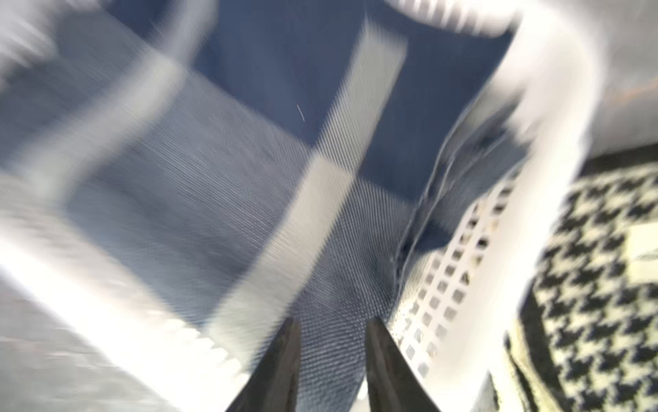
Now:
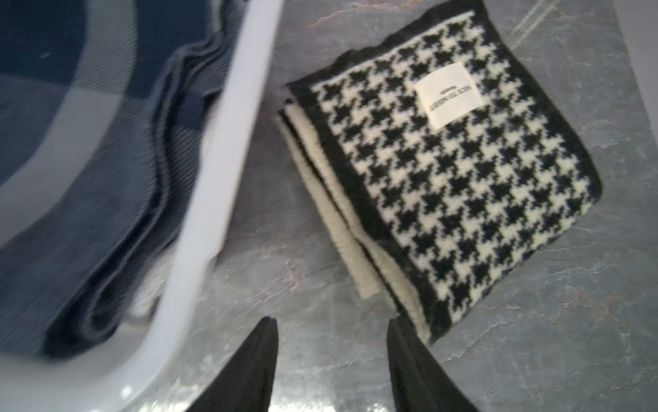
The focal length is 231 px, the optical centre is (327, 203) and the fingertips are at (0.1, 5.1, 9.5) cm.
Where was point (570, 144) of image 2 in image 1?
out of view
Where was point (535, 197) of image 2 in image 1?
out of view
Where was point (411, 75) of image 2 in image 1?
[624, 214]
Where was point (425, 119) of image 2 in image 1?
[623, 266]
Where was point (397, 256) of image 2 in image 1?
[559, 401]
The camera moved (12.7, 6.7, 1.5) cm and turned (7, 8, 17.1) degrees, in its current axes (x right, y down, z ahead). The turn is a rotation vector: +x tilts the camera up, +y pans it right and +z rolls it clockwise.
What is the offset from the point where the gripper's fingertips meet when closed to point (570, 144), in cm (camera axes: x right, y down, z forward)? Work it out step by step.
In image 1: out of view, so can't triangulate
Depth by eye ≈ 18.5 cm
Right of the camera ≈ 19.5 cm
Down from the camera ≈ -4.4 cm
From the fingertips = (right, down, depth) - fingertips = (19.5, -4.4, 18.5) - (0.1, 5.1, 9.5) = (19.4, -9.5, 9.0) cm
Between the fingers? no
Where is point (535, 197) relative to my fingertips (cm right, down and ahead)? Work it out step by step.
In image 1: out of view, so can't triangulate
Depth by eye ≈ 17.4 cm
Right of the camera = (x - centre x) * depth / focal length = (535 - 327) * 17.4 / 231 = 15.7 cm
Down from the camera = (y - centre y) * depth / focal length = (197 - 203) * 17.4 / 231 = -0.5 cm
From the fingertips = (right, down, depth) - fingertips = (15.7, -0.5, 17.4) - (0.1, 5.1, 9.5) = (15.6, -5.6, 7.9) cm
Between the fingers? no
